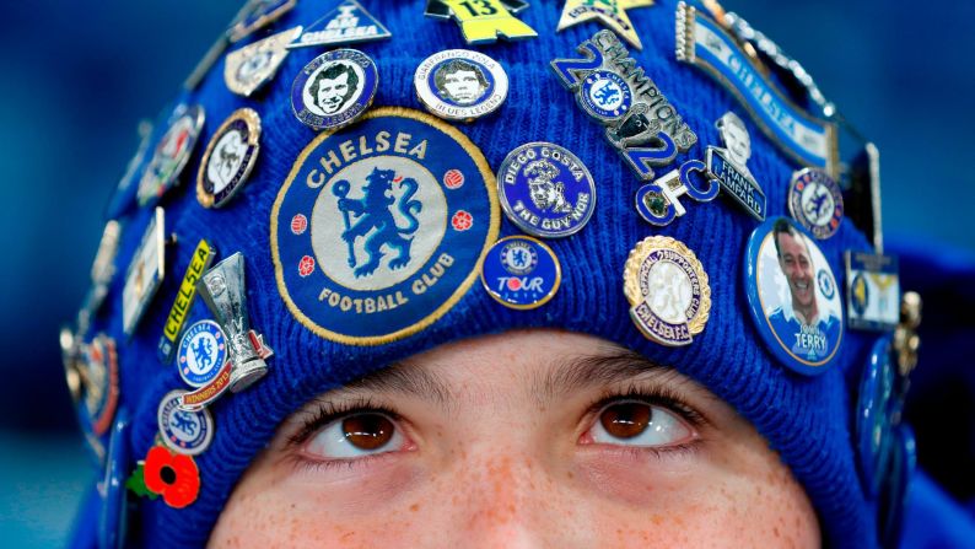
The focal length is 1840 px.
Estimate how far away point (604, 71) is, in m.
0.444
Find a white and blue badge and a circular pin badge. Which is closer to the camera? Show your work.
White and blue badge: at (383, 227), depth ≈ 42.3 cm
Circular pin badge: at (876, 415), depth ≈ 47.7 cm
Compare the depths: 42.3 < 47.7
Closer: white and blue badge
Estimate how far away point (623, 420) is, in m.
0.441
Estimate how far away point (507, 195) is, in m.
0.420
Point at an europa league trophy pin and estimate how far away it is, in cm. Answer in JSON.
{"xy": [235, 321], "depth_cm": 43.5}
